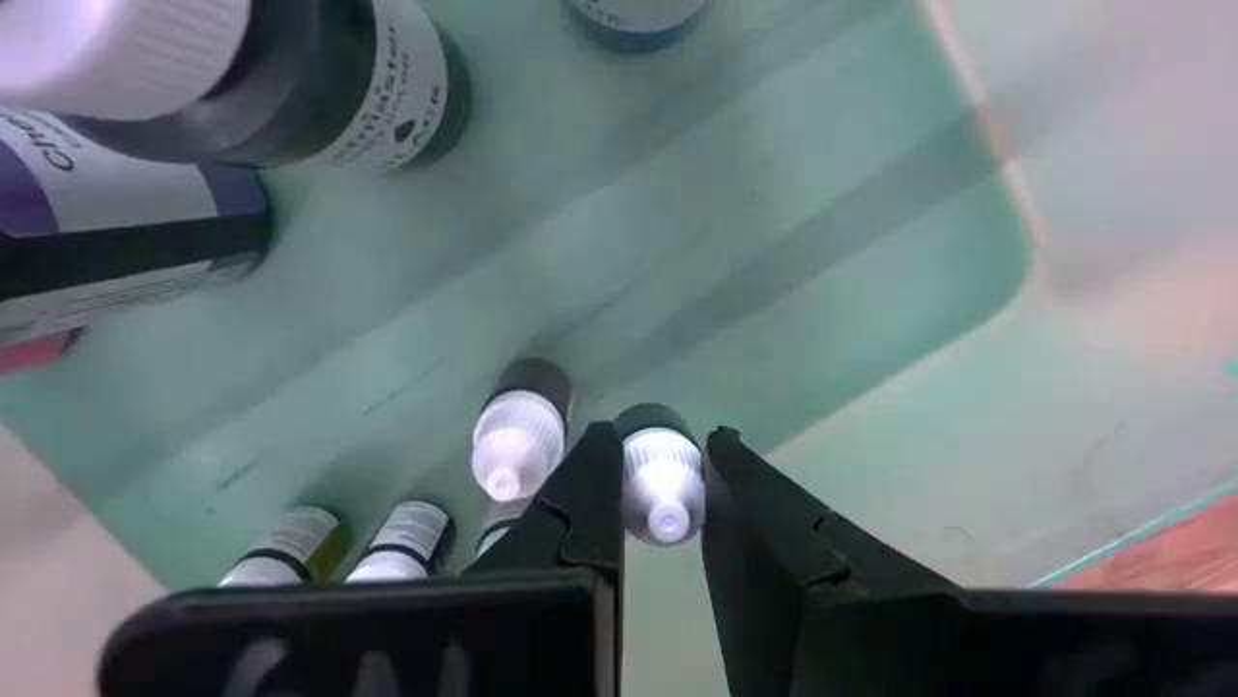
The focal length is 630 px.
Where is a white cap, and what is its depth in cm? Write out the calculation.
Position in the image: (660, 483)
Opposite edges: (664, 428), (664, 545)
Size in the image = 545 − 428 = 117 px
Physical size ≈ 1.8 cm
Depth = focal length × physical size ÷ size in the image = 630 × 1.8 ÷ 117 = 9.7 cm
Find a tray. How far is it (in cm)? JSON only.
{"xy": [776, 231], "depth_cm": 14.5}
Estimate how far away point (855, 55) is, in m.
0.135
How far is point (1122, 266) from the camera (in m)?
0.148
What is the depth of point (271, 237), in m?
0.143
